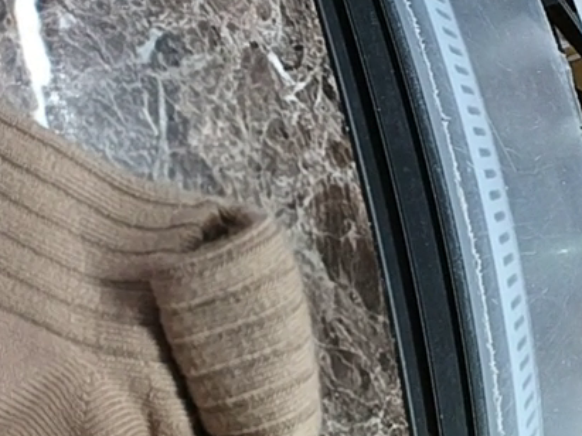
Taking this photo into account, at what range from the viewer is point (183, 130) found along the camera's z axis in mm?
108

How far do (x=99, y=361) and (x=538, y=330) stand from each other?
0.247 metres

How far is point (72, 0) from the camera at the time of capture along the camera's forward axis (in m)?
0.092

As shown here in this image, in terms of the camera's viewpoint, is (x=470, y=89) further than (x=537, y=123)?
No

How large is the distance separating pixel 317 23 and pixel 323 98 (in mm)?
29

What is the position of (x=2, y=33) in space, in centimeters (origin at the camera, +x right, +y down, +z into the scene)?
(-5.7, -3.6, 7.9)

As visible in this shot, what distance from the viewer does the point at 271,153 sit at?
0.416ft

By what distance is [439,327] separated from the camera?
17.2 centimetres

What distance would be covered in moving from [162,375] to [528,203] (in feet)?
0.838

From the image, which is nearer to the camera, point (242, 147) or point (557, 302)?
point (242, 147)

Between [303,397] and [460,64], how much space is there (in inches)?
8.15

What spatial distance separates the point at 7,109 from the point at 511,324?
0.735ft

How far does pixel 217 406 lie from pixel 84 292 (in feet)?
0.099

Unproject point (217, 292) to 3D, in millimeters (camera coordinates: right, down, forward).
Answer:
(-12, 12, 77)

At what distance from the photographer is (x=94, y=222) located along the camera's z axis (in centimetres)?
8.3

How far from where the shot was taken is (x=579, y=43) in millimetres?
685

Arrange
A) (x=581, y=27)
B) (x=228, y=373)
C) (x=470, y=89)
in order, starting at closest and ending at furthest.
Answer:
(x=228, y=373), (x=470, y=89), (x=581, y=27)

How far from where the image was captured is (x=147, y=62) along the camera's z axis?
0.341 ft

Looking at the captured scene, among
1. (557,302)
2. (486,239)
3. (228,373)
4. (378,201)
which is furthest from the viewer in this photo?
(557,302)

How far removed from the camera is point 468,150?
8.41 inches

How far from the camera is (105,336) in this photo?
7.8 cm

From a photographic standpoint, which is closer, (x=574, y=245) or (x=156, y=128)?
(x=156, y=128)

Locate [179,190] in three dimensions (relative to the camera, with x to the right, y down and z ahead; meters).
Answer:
(-0.024, -0.006, 0.103)
